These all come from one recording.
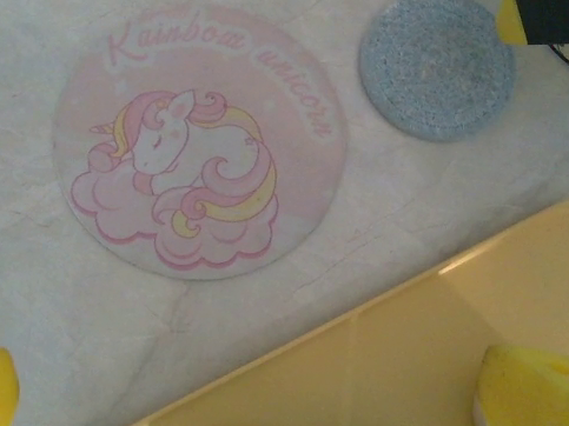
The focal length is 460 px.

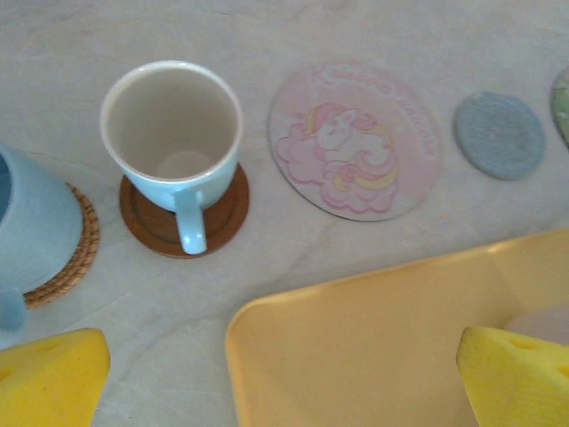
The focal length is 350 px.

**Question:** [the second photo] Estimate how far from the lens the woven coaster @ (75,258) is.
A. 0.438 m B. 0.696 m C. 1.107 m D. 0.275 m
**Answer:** D. 0.275 m

